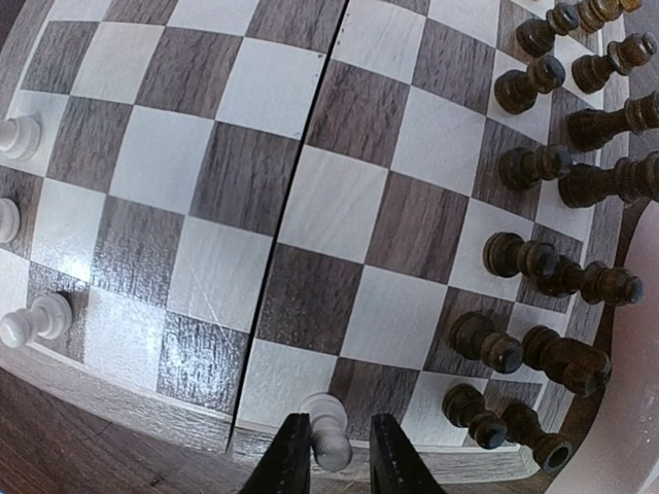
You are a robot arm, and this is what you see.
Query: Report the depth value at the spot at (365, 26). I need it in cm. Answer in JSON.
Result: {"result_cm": 10.3}
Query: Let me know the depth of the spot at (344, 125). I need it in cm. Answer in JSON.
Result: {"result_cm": 10.4}
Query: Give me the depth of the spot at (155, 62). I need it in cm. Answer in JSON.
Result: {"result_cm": 9.6}
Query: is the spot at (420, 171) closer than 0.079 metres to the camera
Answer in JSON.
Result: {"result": false}
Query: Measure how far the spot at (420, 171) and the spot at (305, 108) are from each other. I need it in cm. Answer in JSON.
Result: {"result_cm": 4.1}
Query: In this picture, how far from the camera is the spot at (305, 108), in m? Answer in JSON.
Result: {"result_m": 0.103}
